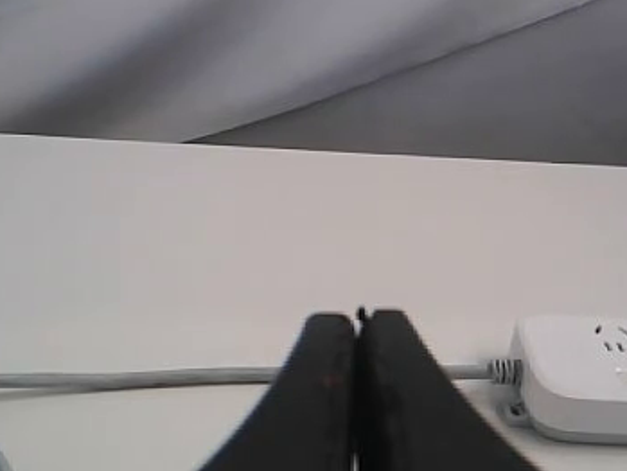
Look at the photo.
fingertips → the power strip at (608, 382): 32.7 cm.
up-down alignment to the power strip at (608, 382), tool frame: Down: 16.5 cm.
